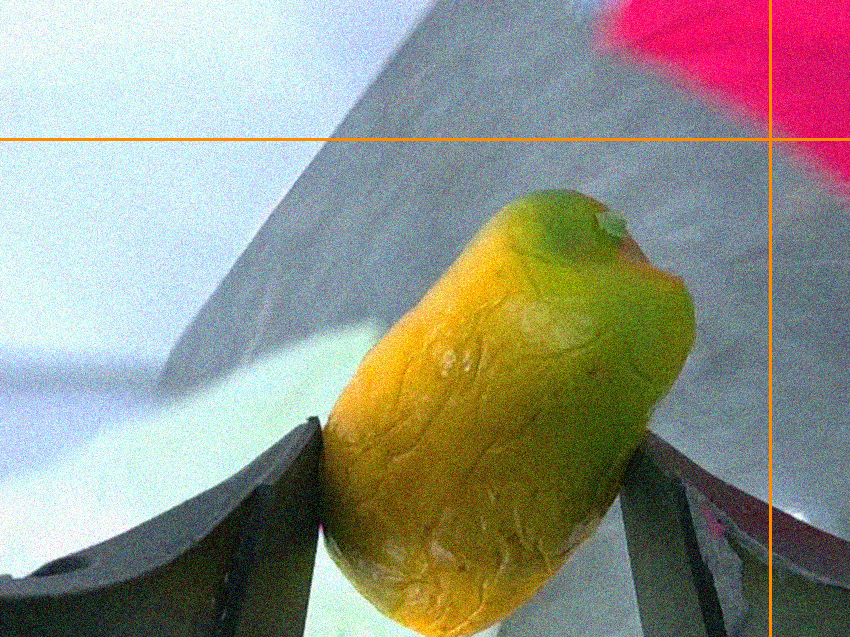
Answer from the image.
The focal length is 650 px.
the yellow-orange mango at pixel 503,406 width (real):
5.3cm
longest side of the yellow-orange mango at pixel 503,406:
8.6cm
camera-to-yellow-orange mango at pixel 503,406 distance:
10.8cm
